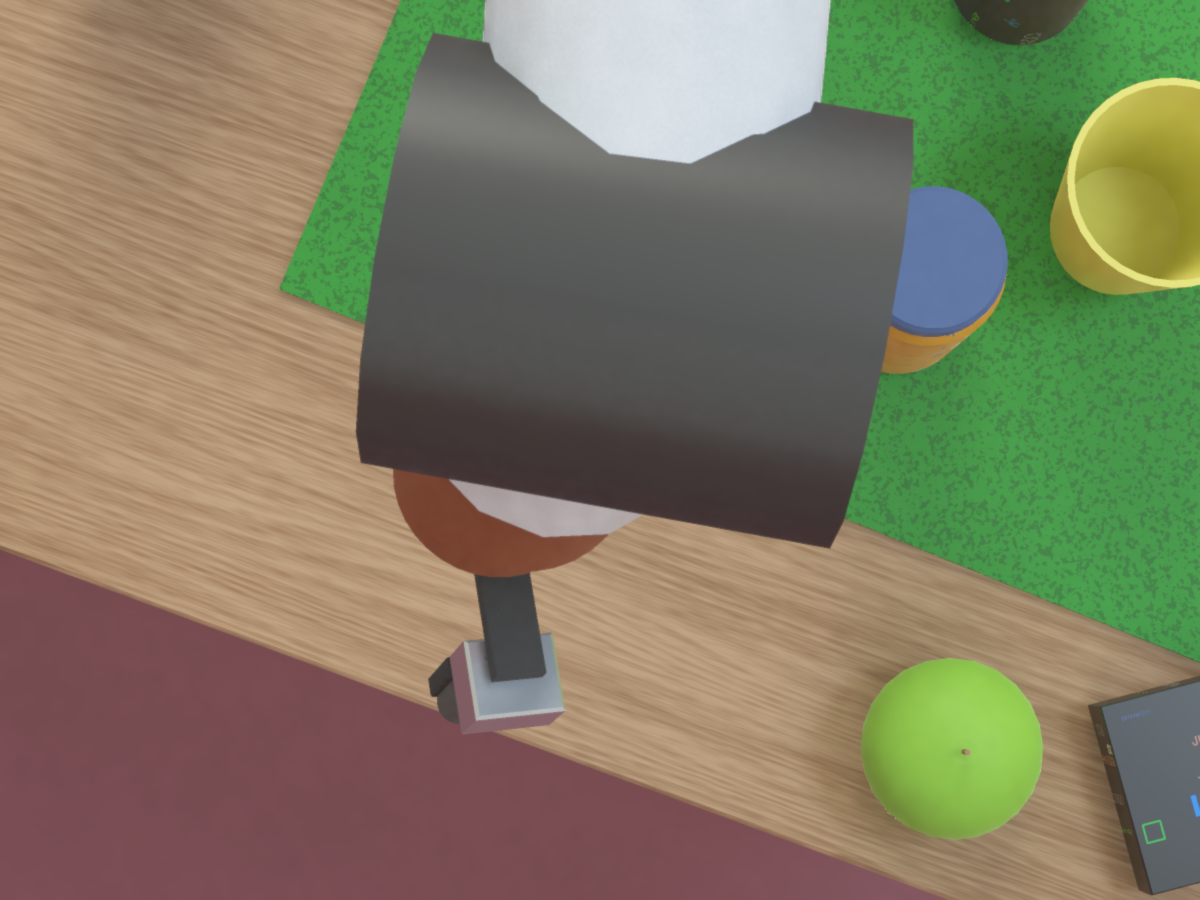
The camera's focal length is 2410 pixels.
Input: How much distance separates the camera from the point at x=189, y=897 in millimetres? Answer in a sentence.
Output: It's about 2032 millimeters away.
Input: Depth-wise, the point at x=711, y=870 or the cup at x=1134, y=192: which comes first? Tell me briefly.
Output: the cup at x=1134, y=192
Input: What depth does the camera see the point at x=612, y=881 at in millimetres? Tell me briefly.
Output: 2034 millimeters or so.
